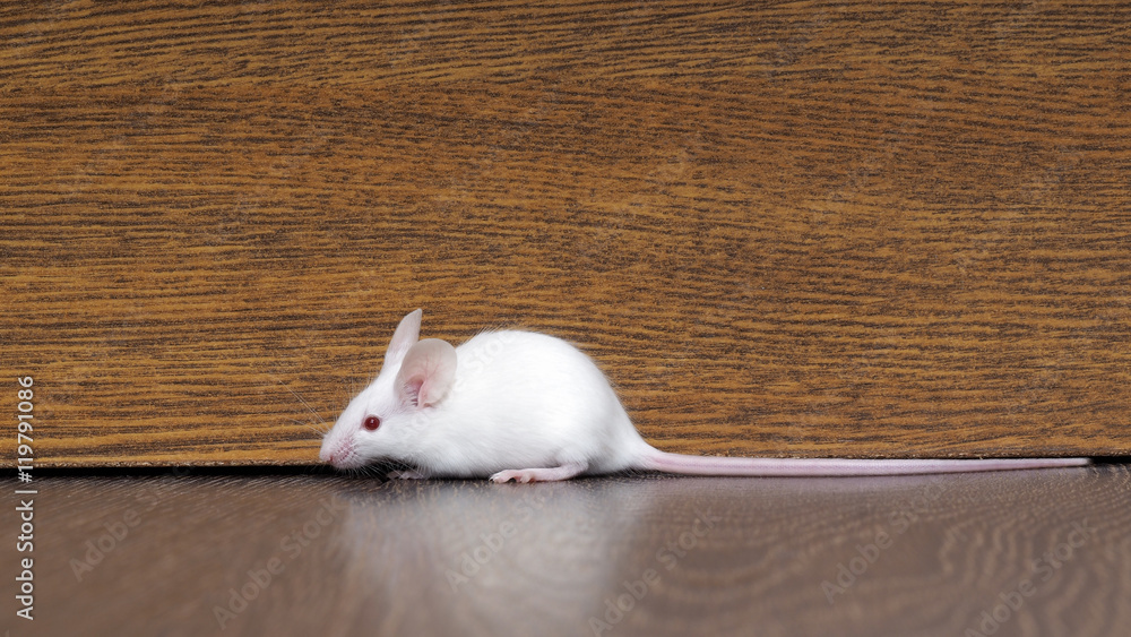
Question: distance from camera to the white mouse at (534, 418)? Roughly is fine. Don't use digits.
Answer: Twenty-five centimetres.

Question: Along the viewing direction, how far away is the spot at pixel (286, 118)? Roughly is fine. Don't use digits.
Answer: Twenty-nine centimetres.

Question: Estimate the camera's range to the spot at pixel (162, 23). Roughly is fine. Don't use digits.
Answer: Twenty-nine centimetres.

